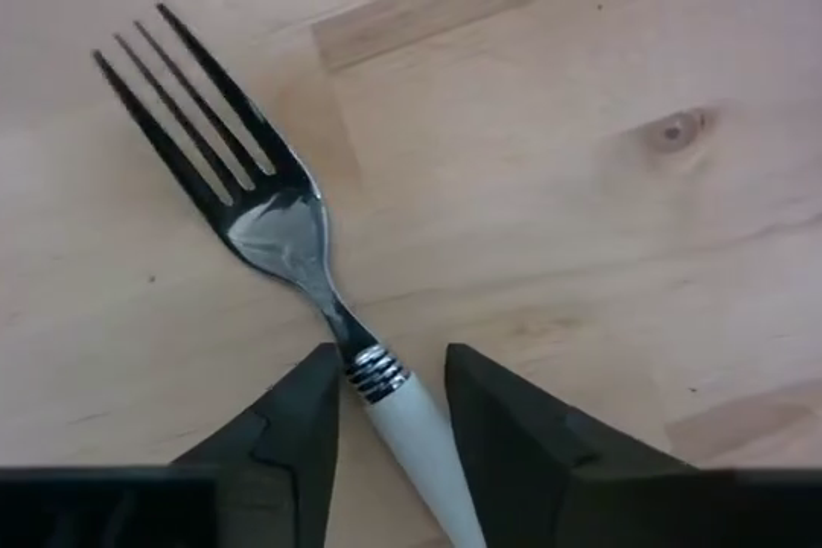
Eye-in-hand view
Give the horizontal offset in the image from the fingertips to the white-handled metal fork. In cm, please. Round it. left: 3
